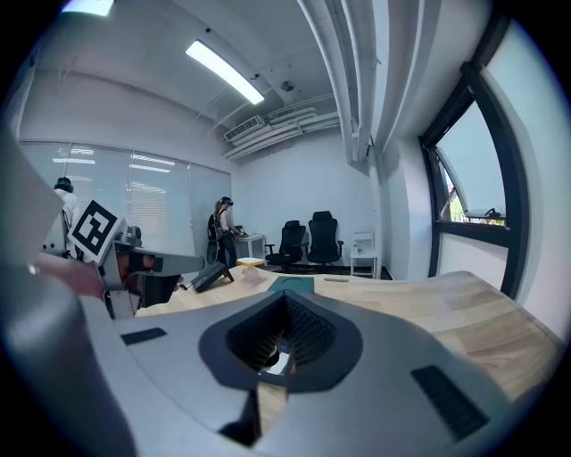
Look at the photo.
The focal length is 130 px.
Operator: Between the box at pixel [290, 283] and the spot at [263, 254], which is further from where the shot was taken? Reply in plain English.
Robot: The more distant is the spot at [263, 254].
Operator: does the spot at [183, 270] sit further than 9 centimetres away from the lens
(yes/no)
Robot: Yes.
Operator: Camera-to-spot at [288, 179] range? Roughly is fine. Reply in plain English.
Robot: The depth is 280 centimetres.
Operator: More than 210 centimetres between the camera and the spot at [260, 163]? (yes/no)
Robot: Yes.
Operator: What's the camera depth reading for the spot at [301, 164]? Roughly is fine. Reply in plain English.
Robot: 268 centimetres from the camera.
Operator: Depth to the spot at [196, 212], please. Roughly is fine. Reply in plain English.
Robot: It's roughly 251 centimetres from the lens.
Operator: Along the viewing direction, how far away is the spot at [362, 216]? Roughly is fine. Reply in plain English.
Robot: I'd estimate 224 centimetres.
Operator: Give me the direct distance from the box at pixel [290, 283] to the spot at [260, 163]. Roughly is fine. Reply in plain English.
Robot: It's about 319 centimetres.
